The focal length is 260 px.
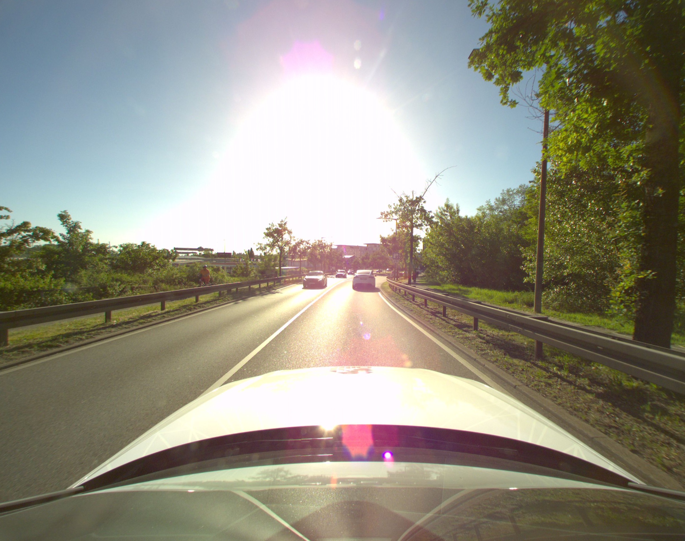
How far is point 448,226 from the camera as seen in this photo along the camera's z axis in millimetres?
22807

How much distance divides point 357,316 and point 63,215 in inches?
613

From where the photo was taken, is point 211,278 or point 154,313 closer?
point 154,313

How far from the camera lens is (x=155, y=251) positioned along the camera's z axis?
19.0m

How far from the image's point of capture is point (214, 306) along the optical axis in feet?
34.6

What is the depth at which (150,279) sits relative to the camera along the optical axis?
46.8ft

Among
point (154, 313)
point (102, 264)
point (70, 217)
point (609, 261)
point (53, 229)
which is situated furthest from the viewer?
point (70, 217)

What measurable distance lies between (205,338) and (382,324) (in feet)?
14.7

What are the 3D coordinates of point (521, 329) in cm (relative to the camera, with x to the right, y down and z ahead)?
(272, 93, 399)

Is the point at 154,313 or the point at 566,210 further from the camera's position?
the point at 566,210

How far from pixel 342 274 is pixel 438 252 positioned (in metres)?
27.8

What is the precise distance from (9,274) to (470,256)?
22797 millimetres

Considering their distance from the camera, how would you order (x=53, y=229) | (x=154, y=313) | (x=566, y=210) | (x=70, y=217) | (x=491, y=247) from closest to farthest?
(x=154, y=313), (x=566, y=210), (x=53, y=229), (x=70, y=217), (x=491, y=247)

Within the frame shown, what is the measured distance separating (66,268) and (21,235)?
3.75 m

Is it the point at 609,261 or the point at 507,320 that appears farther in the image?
the point at 609,261

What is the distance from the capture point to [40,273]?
1056 cm

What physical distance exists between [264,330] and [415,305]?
20.6 feet

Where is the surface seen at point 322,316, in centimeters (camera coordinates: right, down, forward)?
(-85, 158, 864)

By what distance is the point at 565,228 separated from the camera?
9296 mm

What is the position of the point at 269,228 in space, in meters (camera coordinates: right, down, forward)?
(-7.58, -3.91, 24.92)

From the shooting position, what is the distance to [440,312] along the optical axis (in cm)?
871

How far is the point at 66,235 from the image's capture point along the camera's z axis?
12729 mm

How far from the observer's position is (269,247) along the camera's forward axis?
27071mm
